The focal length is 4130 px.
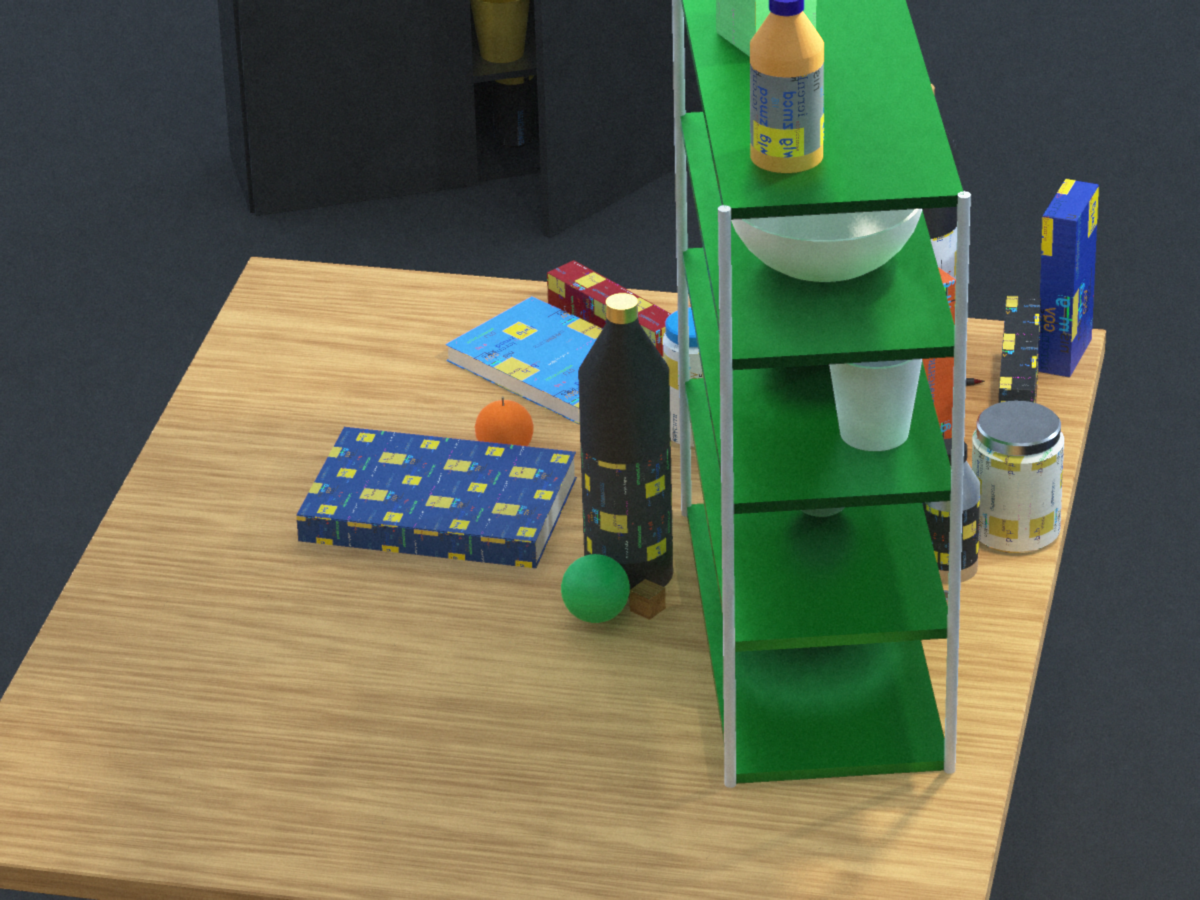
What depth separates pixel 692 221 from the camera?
234.44 inches

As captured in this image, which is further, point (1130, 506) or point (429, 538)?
point (1130, 506)

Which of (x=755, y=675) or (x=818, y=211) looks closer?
(x=818, y=211)

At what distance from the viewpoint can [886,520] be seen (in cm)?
386.4

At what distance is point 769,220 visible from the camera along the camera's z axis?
3710 mm

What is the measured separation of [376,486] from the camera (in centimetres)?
417.1

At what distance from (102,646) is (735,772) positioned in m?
0.654

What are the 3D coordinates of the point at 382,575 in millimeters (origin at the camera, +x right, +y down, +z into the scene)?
(-216, 124, 4092)

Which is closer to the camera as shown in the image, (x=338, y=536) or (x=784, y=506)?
(x=784, y=506)

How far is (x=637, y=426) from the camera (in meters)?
3.944

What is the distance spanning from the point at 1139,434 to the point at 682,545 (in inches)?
57.72

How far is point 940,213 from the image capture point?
14.126 ft

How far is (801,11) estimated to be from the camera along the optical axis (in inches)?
136.11

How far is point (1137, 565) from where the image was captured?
518.6 centimetres

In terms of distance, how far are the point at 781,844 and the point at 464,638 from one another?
0.444 metres

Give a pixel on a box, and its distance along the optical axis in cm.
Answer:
(1067, 277), 431.0 cm

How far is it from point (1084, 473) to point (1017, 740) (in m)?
1.567

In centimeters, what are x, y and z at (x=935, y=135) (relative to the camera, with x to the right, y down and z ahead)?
(29.0, -27.2, 356.4)
